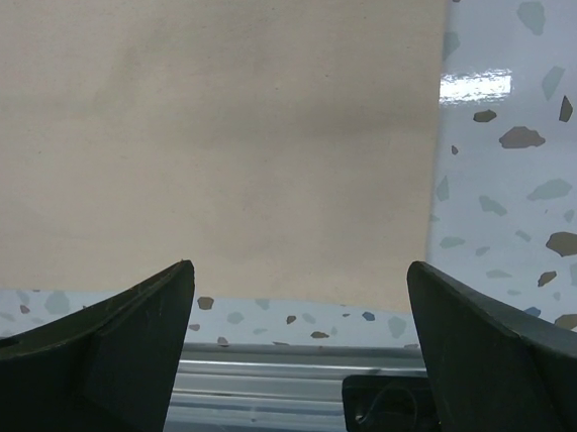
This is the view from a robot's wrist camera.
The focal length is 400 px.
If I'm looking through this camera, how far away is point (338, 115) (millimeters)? 200 millimeters
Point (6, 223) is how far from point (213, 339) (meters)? 0.168 meters
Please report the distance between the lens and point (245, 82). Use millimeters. 198 millimeters
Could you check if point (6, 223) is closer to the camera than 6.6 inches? no
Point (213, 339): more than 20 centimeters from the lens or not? yes
